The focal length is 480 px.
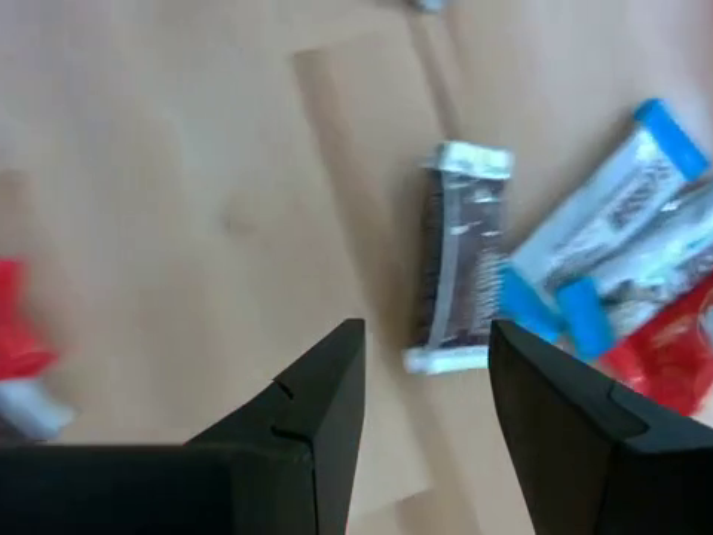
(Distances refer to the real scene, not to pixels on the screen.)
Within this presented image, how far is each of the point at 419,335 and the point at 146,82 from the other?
0.12 meters

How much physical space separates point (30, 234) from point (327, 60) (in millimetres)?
106

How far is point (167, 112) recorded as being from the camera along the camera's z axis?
154 mm

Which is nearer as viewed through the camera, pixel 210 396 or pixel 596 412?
pixel 596 412

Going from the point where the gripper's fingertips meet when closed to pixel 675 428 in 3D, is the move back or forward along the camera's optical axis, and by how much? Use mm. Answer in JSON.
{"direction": "back", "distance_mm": 49}

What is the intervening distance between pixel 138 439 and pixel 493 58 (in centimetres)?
17.3

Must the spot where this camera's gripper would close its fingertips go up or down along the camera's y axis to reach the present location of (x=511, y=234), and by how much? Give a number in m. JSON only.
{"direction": "up", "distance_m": 0.030}

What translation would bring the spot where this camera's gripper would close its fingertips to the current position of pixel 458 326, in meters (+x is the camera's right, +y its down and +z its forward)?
(0.015, 0.001, 0.049)

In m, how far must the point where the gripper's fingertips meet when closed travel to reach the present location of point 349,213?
0.07

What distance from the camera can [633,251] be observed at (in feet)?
0.52

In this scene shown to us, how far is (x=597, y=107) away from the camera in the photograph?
6.74 inches

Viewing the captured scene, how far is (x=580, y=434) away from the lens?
0.220ft

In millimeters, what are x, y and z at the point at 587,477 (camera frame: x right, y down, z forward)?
(33, 30, 65)

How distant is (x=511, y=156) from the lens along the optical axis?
168 millimetres

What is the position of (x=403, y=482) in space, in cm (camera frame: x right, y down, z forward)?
(1.7, 7.5, 16.6)

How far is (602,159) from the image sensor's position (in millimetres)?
172

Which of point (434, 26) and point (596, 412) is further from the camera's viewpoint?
point (434, 26)

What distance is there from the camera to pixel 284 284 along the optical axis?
160mm

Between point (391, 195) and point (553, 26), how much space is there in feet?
0.28

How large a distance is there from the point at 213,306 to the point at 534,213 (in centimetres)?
11.5

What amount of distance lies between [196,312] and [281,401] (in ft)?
0.32

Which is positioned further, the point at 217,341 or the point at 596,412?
the point at 217,341

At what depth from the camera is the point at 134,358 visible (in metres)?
0.15

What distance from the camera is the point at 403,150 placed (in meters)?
0.16

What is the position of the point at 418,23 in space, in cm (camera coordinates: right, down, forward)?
(2.1, -8.4, 16.3)
